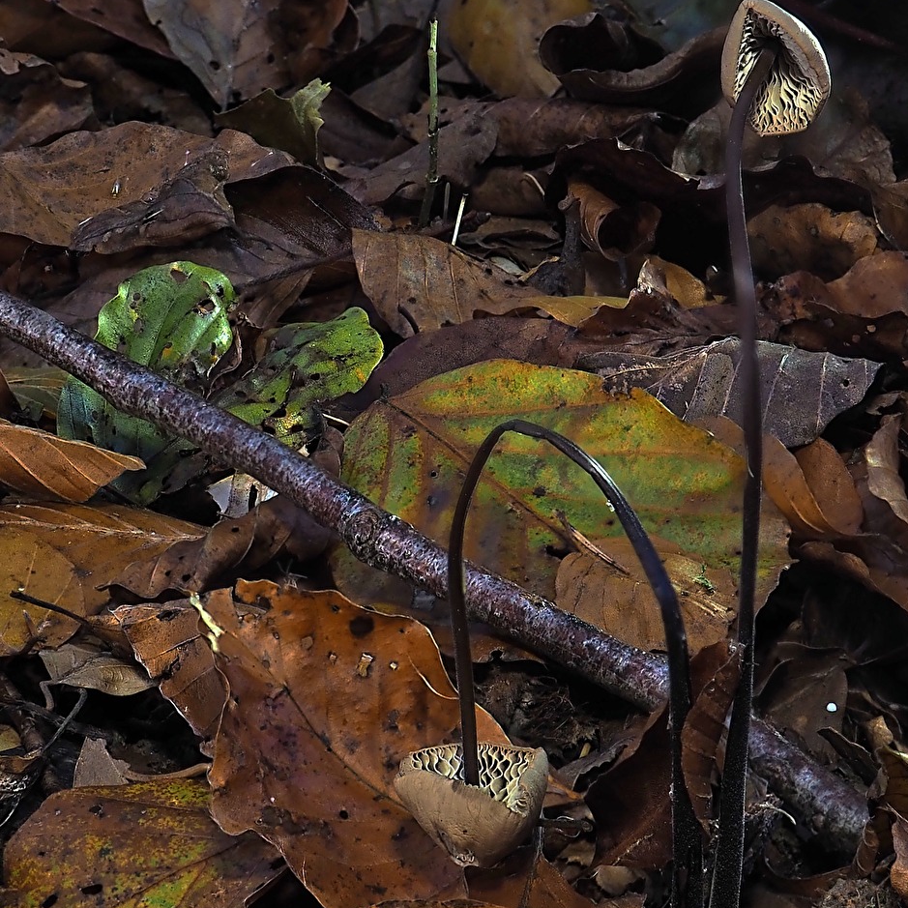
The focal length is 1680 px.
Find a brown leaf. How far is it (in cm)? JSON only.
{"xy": [330, 739], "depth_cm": 23.9}
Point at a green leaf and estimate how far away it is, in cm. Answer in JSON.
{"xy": [544, 480], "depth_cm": 28.1}
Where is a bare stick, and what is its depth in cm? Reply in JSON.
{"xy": [431, 127], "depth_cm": 34.1}
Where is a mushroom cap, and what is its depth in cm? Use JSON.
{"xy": [479, 805], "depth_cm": 20.4}
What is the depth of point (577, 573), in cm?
26.6
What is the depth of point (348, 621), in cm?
24.2
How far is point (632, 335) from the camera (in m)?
0.31
